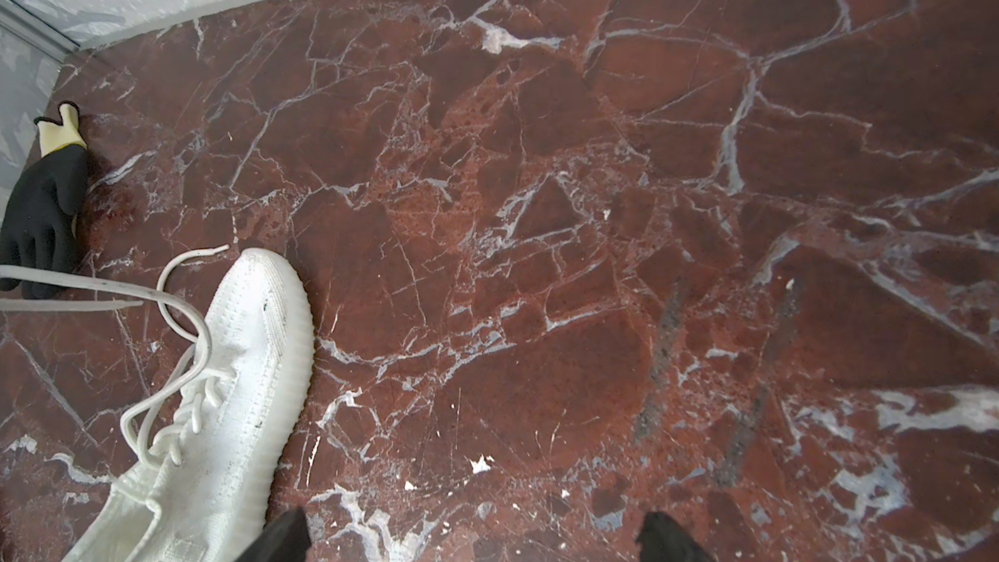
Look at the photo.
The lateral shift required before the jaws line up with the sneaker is 6.9 inches to the left.
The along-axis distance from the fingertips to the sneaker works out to 4.5 inches.
